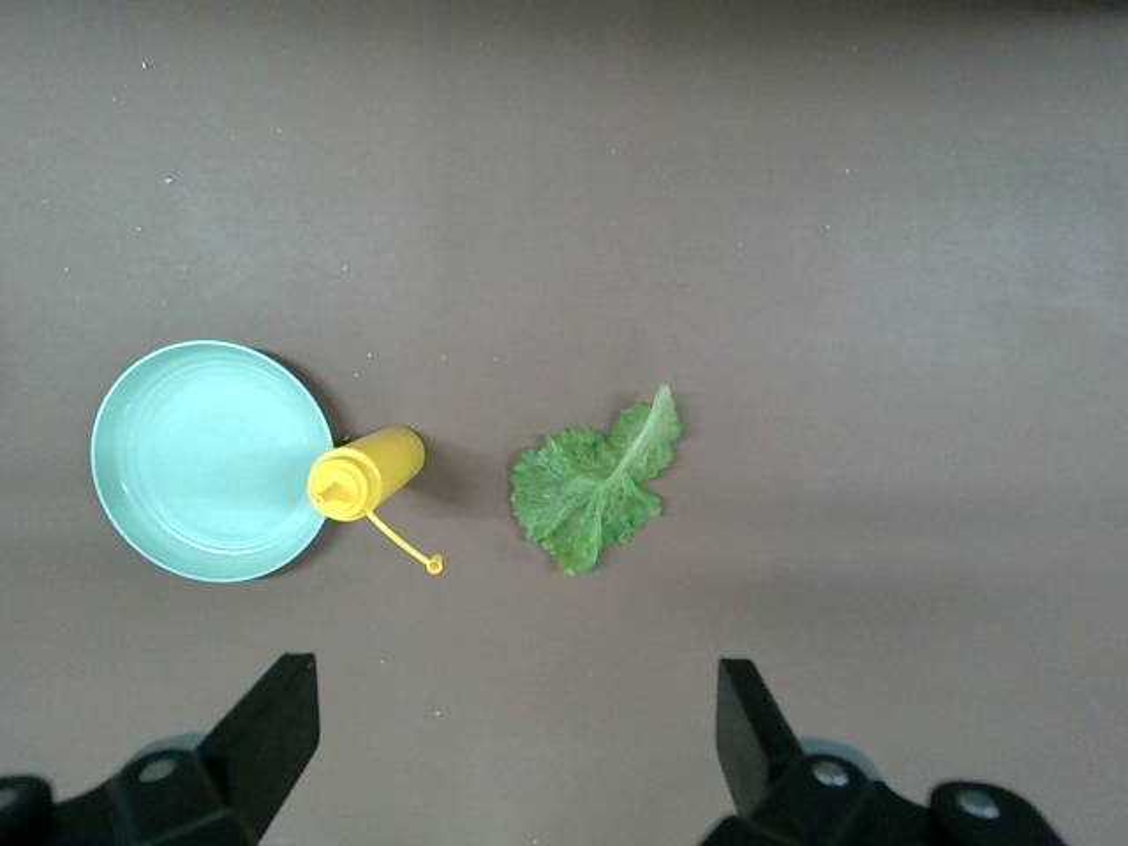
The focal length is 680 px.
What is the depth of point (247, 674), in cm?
59.7
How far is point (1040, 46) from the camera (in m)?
0.53
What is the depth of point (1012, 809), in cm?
9.3
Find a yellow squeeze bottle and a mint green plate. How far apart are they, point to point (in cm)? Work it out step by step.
Yellow squeeze bottle: at (355, 476), depth ≈ 42.1 cm
Mint green plate: at (208, 439), depth ≈ 56.5 cm
Difference across the image ≈ 16.9 cm
Depth difference = 56.5 − 42.1 = 14.4 cm
Total distance = √(difference across the image² + depth difference²) = √(16.9² + 14.4²) = 22.2 cm
